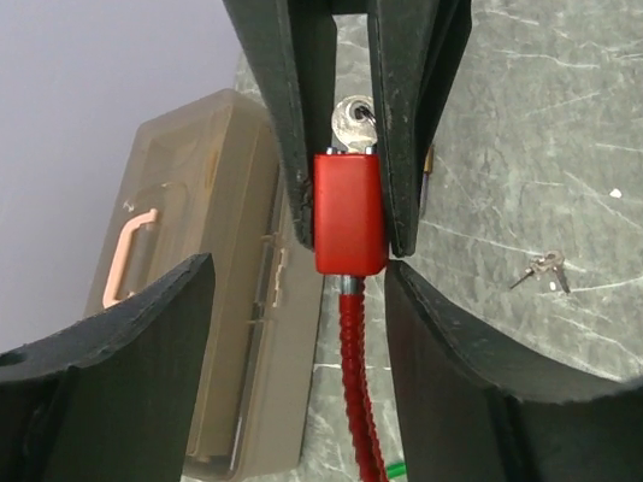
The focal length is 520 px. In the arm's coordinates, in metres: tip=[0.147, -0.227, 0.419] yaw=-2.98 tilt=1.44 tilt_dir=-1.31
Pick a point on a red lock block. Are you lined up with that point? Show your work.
Red lock block: pixel (348, 211)
Going straight down, the gripper lands at: (617, 424)
Error right in the image ≈ 0.026 m, ignoring height (the point only appears left of the landing spot because of the viewpoint)
Error up in the image ≈ 0.005 m
Image right, in the arm's axes = (cos(yaw), sin(yaw)) = (cos(-2.98), sin(-2.98)) = (-0.987, -0.161)
Image up, in the arm's axes = (-sin(yaw), cos(yaw)) = (0.161, -0.987)
Move = error right × image right + error up × image up = 0.026 × (-0.987, -0.161) + 0.005 × (0.161, -0.987) = (-0.025, -0.009) m
Target = tip + move = (0.147, -0.227) + (-0.025, -0.009) = (0.122, -0.236) m
Length of the move = √((-0.025)² + (-0.009)²) = 0.027 m
Lined up (within 0.02 m)? 0.027 ≥ 0.02, so no
